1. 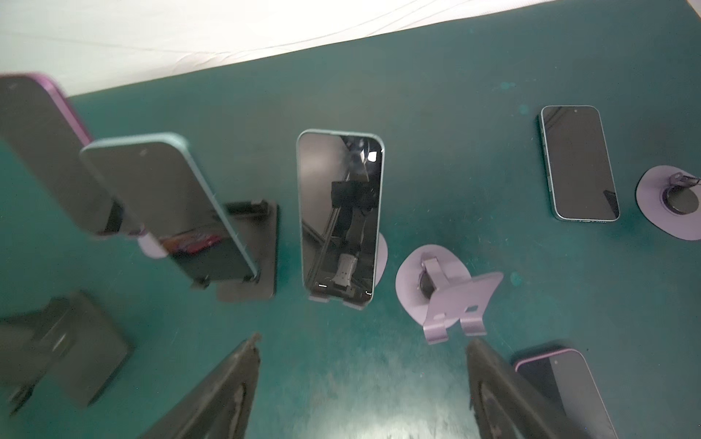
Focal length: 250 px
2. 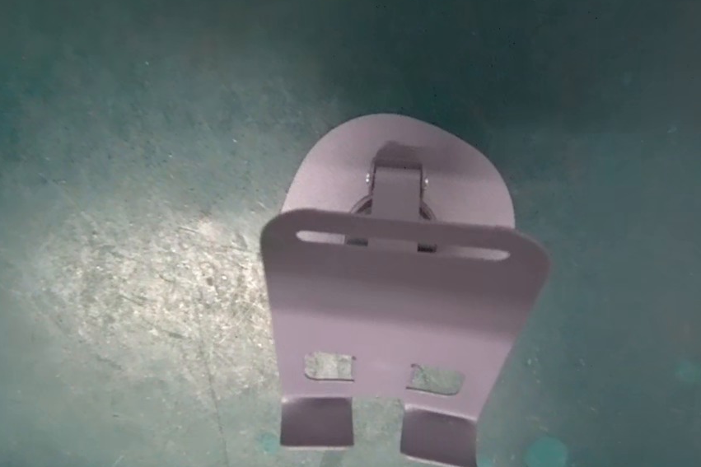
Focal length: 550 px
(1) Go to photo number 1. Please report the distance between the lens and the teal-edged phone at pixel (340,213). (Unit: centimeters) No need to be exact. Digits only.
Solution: 21
